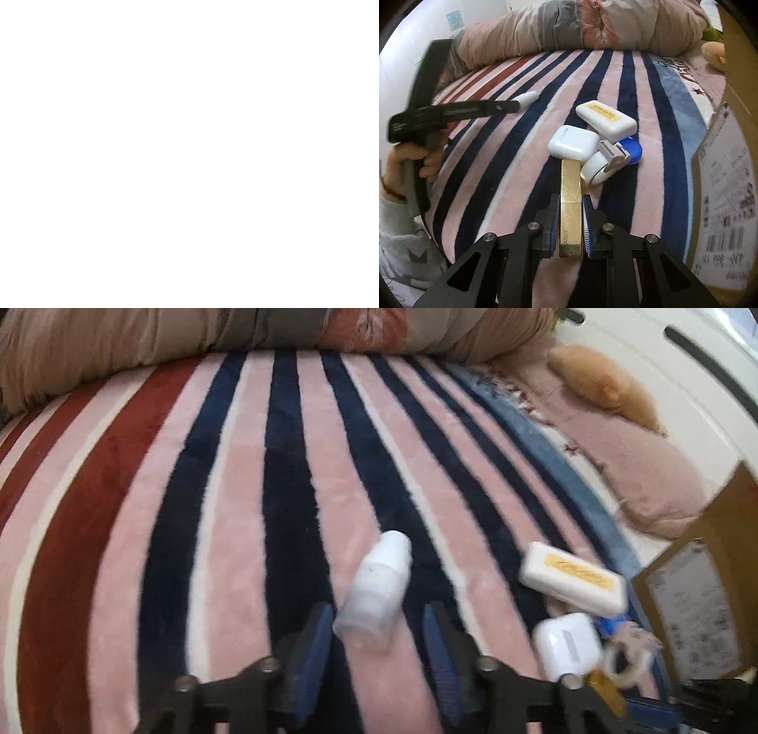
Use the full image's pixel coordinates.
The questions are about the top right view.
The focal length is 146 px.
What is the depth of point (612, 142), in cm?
14.0
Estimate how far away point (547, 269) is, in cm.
9.6
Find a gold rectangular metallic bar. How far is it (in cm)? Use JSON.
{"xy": [571, 201], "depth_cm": 11.1}
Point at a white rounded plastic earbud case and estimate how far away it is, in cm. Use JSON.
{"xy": [572, 142], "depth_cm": 14.8}
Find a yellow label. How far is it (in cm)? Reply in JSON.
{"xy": [606, 118], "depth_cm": 14.4}
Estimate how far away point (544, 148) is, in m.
0.167
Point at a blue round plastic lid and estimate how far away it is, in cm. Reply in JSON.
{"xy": [633, 151], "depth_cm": 13.2}
